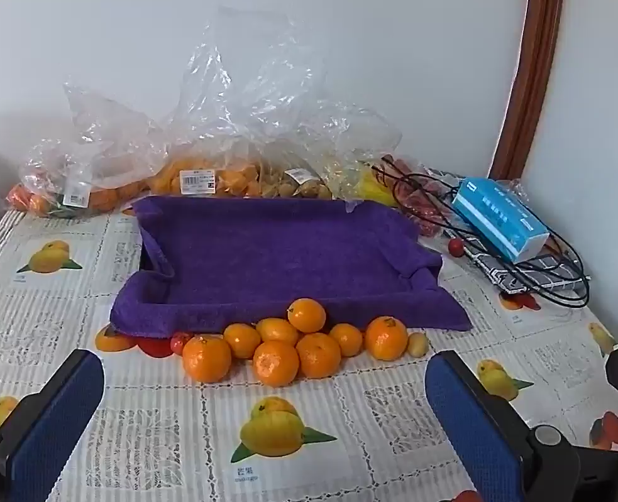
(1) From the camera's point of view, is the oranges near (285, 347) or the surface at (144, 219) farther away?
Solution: the surface at (144, 219)
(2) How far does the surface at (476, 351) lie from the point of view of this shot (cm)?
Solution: approximately 40.4 cm
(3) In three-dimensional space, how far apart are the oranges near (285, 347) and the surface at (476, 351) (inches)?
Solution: approximately 8.9 in
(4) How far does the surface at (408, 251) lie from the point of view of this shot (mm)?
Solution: approximately 481 mm
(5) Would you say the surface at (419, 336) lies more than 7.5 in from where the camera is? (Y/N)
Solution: Y
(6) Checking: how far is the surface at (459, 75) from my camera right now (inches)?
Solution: approximately 26.6 in
